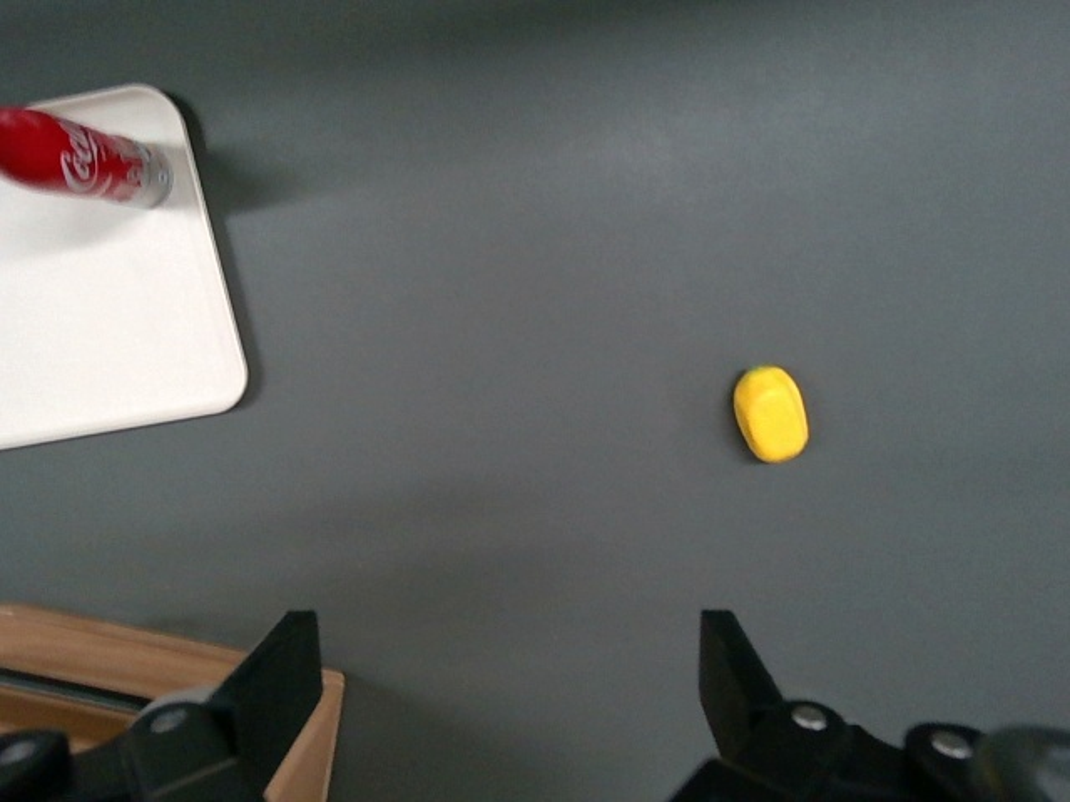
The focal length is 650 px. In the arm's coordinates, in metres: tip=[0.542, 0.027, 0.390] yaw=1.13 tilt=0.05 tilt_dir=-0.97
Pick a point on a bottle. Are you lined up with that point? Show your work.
Bottle: pixel (74, 156)
Where the gripper would land: (545, 382)
Gap right in the picture ≈ -0.298 m
Gap up in the picture ≈ 0.170 m
Picture right, in the arm's axes = (cos(yaw), sin(yaw)) = (cos(1.13), sin(1.13)) = (0.427, 0.904)
Picture up, in the arm's axes = (-sin(yaw), cos(yaw)) = (-0.904, 0.427)
Move = gap right × picture right + gap up × picture up = -0.298 × (0.427, 0.904) + 0.170 × (-0.904, 0.427) = (-0.281, -0.197) m
New position = tip + move = (0.542, 0.027) + (-0.281, -0.197) = (0.261, -0.170) m
Distance to move = √((-0.281)² + (-0.197)²) = 0.343 m
Lined up (within 0.02 m)? 0.343 ≥ 0.02, so no
